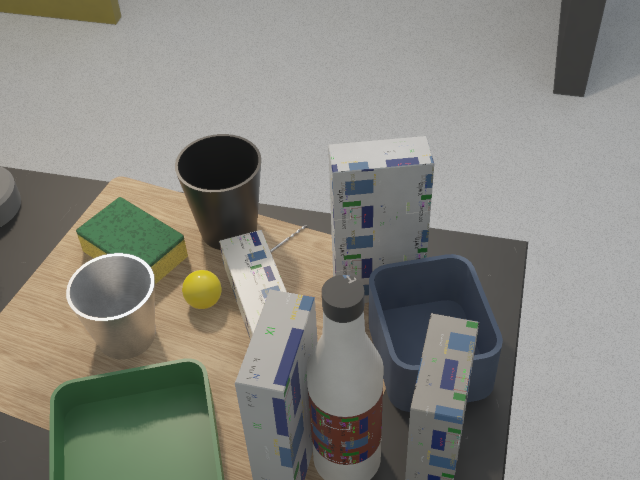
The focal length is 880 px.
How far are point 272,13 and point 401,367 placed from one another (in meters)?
1.893

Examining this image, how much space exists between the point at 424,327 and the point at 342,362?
0.801 feet

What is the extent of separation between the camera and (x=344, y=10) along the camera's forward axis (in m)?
2.490

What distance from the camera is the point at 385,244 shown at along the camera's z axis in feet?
2.756

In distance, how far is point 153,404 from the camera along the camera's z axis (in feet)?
2.708

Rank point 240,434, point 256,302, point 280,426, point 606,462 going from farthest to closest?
point 606,462 > point 256,302 > point 240,434 > point 280,426

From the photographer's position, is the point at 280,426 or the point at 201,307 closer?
the point at 280,426

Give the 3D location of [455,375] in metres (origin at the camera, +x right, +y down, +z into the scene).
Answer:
(0.097, 0.097, 0.633)

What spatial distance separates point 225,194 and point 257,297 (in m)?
0.109

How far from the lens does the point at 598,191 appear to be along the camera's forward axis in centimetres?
196.0

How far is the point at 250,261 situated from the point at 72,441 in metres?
0.243

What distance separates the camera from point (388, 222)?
2.685ft

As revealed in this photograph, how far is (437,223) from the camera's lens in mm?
1910

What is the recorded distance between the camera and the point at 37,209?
3.328ft

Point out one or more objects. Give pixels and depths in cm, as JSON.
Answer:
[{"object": "box", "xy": [278, 388], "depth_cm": 62.7}, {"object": "cup", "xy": [112, 297], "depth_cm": 88.3}]

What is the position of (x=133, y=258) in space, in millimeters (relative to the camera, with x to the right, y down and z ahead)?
(-180, 18, 851)

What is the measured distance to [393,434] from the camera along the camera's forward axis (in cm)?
79.9

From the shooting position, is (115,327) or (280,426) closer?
(280,426)
